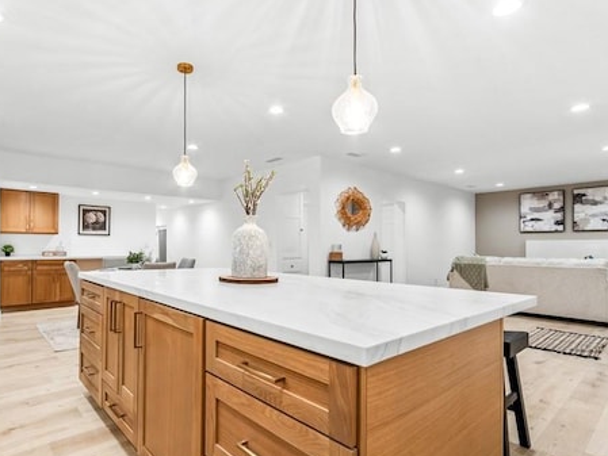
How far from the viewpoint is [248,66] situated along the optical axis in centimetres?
284

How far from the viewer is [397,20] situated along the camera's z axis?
7.70 feet

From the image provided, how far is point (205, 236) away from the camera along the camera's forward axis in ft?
25.9

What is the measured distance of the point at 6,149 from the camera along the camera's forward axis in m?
4.71

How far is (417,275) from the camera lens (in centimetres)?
781

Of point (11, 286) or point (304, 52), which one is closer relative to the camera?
point (304, 52)

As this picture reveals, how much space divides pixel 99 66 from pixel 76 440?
2539 millimetres

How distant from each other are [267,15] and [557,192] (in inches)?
353

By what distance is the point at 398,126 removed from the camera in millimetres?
4430

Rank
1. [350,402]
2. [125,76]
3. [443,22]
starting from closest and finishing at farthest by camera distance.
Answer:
[350,402] < [443,22] < [125,76]

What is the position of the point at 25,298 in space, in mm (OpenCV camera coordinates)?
(-4556, 1148, 5572)

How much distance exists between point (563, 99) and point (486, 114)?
2.03ft

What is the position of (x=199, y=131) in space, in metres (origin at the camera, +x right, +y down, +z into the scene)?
(-1.26, -1.14, 4.37)

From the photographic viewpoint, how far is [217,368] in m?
1.08

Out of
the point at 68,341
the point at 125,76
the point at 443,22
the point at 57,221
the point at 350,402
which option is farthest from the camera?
the point at 57,221

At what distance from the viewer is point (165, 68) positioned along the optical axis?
2.80 metres

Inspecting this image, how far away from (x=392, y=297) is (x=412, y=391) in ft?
1.86

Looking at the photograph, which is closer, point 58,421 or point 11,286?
point 58,421

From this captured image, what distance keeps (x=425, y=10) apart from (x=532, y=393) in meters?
2.64

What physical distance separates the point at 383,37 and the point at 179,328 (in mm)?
2222

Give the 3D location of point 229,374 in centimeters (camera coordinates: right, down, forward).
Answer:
(-22, 42, 104)

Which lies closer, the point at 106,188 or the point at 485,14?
the point at 485,14

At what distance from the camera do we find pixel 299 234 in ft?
25.0
